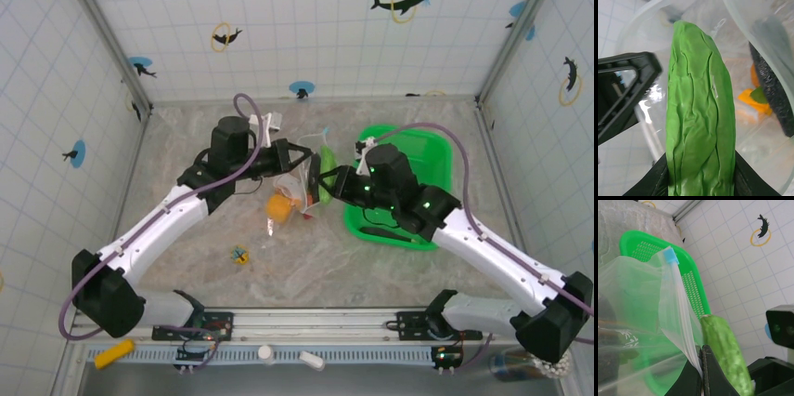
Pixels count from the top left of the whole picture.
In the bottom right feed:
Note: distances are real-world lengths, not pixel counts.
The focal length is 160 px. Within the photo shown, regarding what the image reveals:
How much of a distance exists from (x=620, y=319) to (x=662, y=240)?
0.24 metres

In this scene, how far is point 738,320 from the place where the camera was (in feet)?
2.42

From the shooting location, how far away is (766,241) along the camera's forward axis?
0.62 meters

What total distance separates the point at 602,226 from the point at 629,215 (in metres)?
0.12

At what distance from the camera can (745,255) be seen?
0.67 meters

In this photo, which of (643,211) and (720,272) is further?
(720,272)

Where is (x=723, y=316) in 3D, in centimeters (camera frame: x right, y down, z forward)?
(13.5, 9.0, 77.0)

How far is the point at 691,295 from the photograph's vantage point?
516mm

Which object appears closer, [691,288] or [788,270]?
[691,288]

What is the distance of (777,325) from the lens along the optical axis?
16.9cm

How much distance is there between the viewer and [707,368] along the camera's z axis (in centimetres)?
6.7

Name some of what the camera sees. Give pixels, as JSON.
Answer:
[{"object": "zipper strip", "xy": [680, 308]}]

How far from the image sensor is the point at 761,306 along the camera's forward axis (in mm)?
674

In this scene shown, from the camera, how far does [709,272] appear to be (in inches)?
30.18

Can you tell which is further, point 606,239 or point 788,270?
point 788,270

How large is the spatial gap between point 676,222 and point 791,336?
78.9 centimetres

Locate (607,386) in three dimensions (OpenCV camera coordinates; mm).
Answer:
(-166, 165, 300)

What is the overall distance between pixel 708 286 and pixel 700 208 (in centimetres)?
36.0
